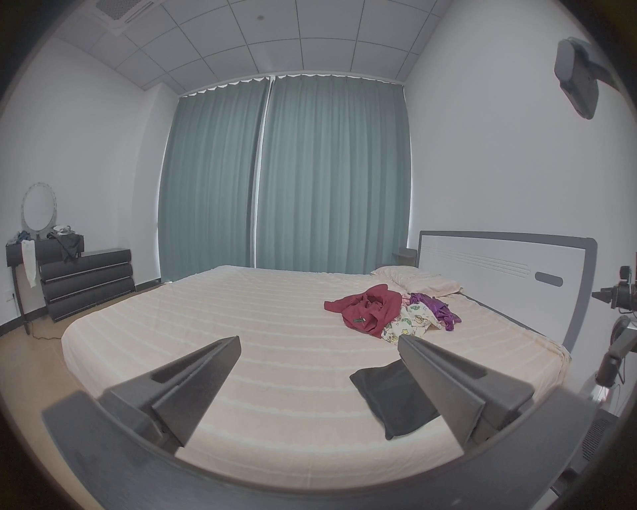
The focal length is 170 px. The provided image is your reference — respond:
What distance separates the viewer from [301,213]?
6.062 feet

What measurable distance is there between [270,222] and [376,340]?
1.635m

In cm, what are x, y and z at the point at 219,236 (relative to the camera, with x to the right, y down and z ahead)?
(-117.5, -22.0, 187.1)

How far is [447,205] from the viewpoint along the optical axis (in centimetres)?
115.8

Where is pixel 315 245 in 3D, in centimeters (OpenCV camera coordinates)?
(-2.9, -10.9, 189.3)

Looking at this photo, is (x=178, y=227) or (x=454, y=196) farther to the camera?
(x=178, y=227)

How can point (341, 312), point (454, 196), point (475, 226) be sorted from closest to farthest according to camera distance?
point (341, 312) → point (475, 226) → point (454, 196)

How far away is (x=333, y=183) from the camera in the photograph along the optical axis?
180.3cm

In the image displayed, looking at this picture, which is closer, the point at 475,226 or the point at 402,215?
the point at 475,226

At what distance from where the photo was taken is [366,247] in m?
1.919

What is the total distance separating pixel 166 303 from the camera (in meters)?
0.666

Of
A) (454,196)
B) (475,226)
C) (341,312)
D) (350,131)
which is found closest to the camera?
(341,312)

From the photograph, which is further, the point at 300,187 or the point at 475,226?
the point at 300,187

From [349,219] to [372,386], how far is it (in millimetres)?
1693

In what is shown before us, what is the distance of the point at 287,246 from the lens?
6.221 ft

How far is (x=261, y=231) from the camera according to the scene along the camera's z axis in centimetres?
187.3

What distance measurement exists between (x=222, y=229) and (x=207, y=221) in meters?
0.238

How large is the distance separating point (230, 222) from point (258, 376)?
184.3cm

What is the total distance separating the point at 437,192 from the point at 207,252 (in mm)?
2545

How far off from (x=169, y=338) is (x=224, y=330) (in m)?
0.205

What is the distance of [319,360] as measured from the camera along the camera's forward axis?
1.519 feet

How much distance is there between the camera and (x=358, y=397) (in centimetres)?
32.9

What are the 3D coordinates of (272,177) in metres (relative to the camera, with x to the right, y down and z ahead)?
(-0.504, -0.872, 1.793)
